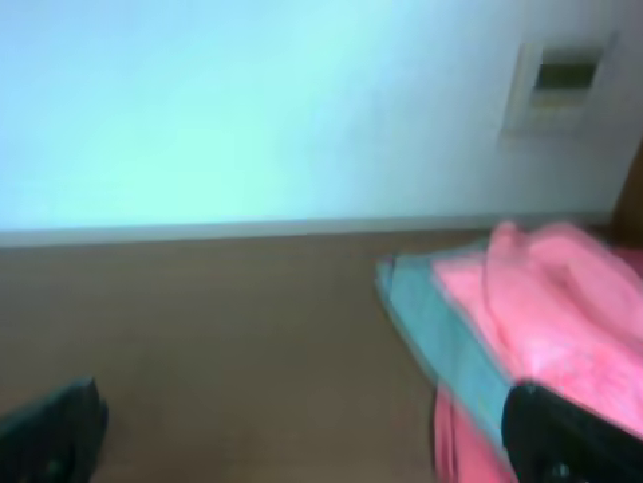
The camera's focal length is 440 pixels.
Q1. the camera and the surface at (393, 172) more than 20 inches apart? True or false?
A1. true

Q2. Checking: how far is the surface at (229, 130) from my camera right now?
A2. 0.608 metres

